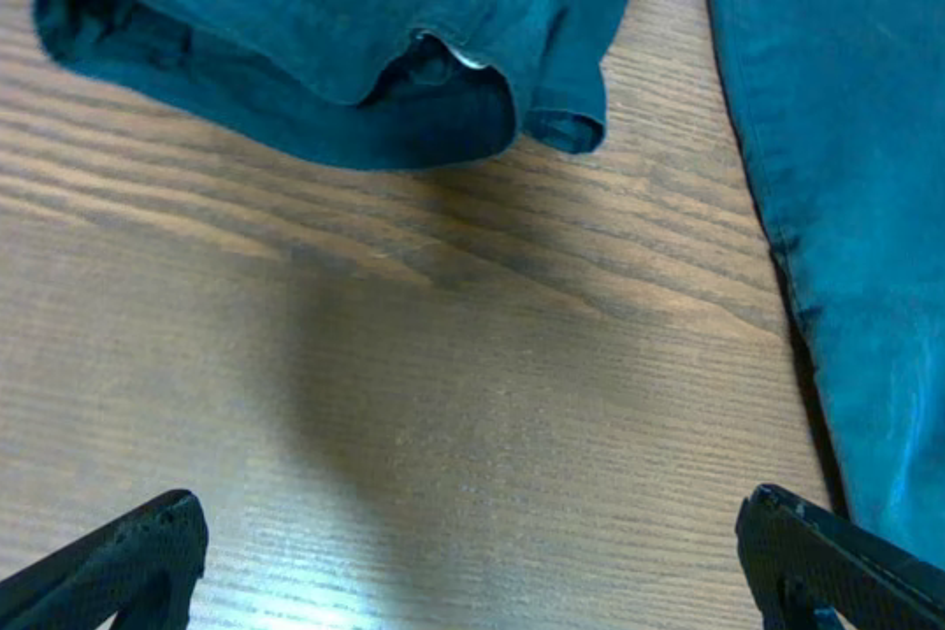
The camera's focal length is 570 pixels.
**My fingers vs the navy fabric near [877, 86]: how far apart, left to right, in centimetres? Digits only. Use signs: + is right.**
20

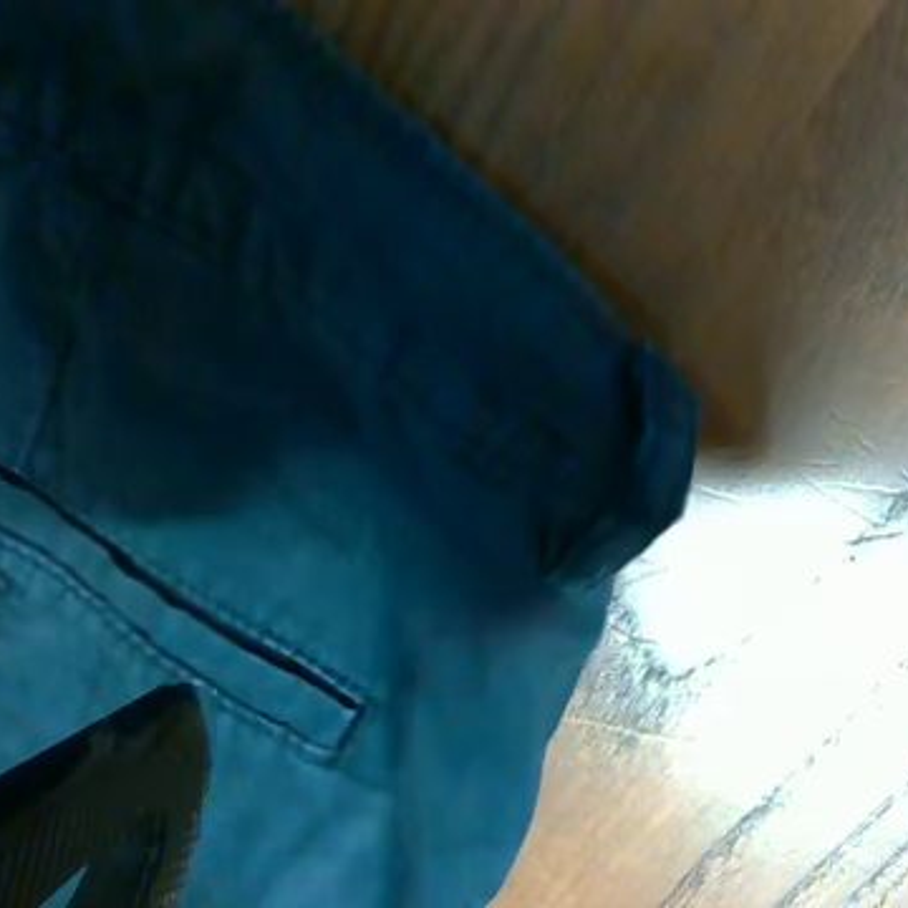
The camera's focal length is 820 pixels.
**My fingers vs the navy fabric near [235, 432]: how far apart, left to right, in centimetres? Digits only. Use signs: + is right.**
-6

